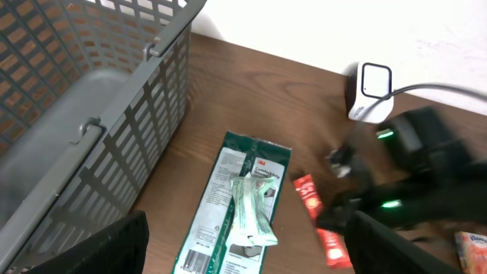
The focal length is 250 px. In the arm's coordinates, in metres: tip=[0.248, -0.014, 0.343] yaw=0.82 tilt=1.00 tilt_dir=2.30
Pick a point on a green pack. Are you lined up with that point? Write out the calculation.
Green pack: at (251, 155)
Spot straight below the gripper: (210, 269)
Offset right in the picture ≈ 0.064 m
Offset up in the picture ≈ 0.205 m
Picture right, in the arm's axes = (cos(yaw), sin(yaw)) = (cos(0.82), sin(0.82)) = (0.682, 0.731)
Picture up, in the arm's axes = (-sin(yaw), cos(yaw)) = (-0.731, 0.682)
Move = offset right * picture right + offset up * picture up = 0.064 * (0.682, 0.731) + 0.205 * (-0.731, 0.682) = (-0.106, 0.187) m
New position = tip + move = (0.248, -0.014) + (-0.106, 0.187) = (0.142, 0.173) m
Length of the move = sqrt((-0.106)^2 + 0.187^2) = 0.215 m
Lined up (within 0.02 m)? 0.215 >= 0.02, so no
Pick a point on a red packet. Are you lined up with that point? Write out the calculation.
Red packet: at (337, 256)
Spot straight below the gripper: (210, 269)
Offset right in the picture ≈ 0.207 m
Offset up in the picture ≈ 0.023 m
Picture right, in the arm's axes = (cos(yaw), sin(yaw)) = (cos(0.82), sin(0.82)) = (0.682, 0.731)
Picture up, in the arm's axes = (-sin(yaw), cos(yaw)) = (-0.731, 0.682)
Move = offset right * picture right + offset up * picture up = 0.207 * (0.682, 0.731) + 0.023 * (-0.731, 0.682) = (0.124, 0.167) m
New position = tip + move = (0.248, -0.014) + (0.124, 0.167) = (0.372, 0.153) m
Length of the move = sqrt(0.124^2 + 0.167^2) = 0.208 m
Lined up (within 0.02 m)? 0.208 >= 0.02, so no
